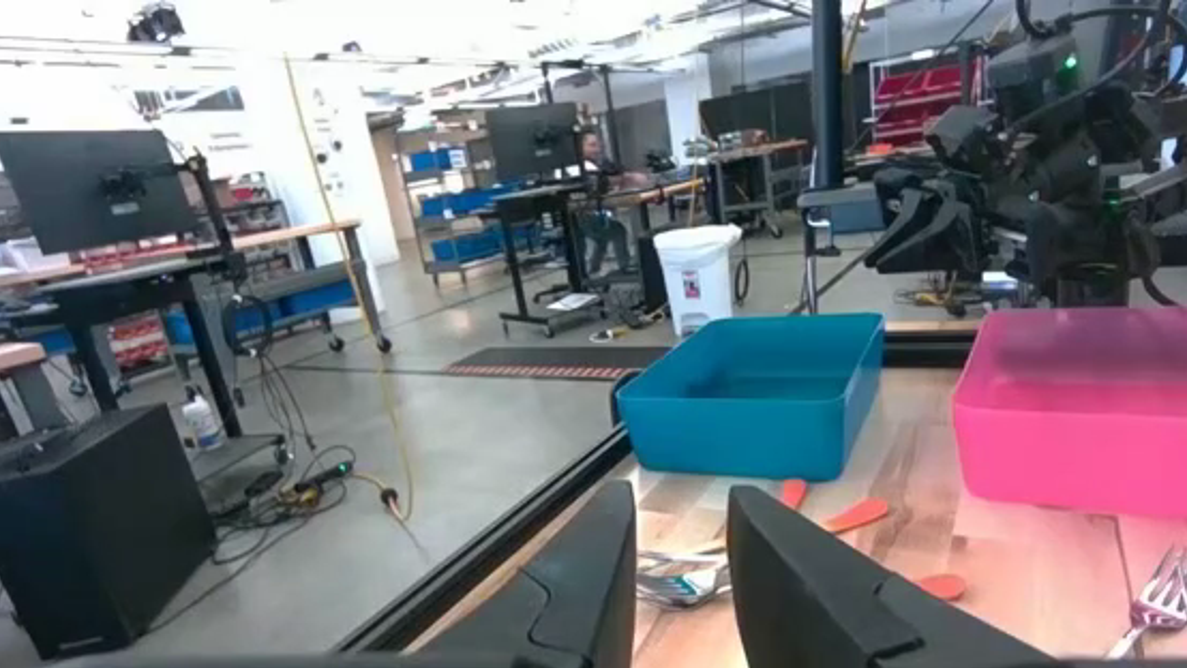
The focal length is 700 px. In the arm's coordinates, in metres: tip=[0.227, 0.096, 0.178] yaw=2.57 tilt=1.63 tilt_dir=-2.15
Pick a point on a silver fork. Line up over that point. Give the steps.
Silver fork: at (1162, 600)
Going straight down, the gripper lands: below the image
Offset right in the image ~ 0.237 m
Offset up in the image ~ 0.203 m
Image right, in the arm's axes = (cos(yaw), sin(yaw)) = (cos(2.57), sin(2.57)) = (-0.841, 0.541)
Image up, in the arm's axes = (-sin(yaw), cos(yaw)) = (-0.541, -0.841)
Move = offset right * image right + offset up * image up = 0.237 * (-0.841, 0.541) + 0.203 * (-0.541, -0.841) = (-0.309, -0.043) m
Target = tip + move = (0.227, 0.096) + (-0.309, -0.043) = (-0.082, 0.053) m
Length of the move = sqrt((-0.309)**2 + (-0.043)**2) = 0.312 m
Lined up before the move (within 0.02 m)? 0.312 >= 0.02, so no
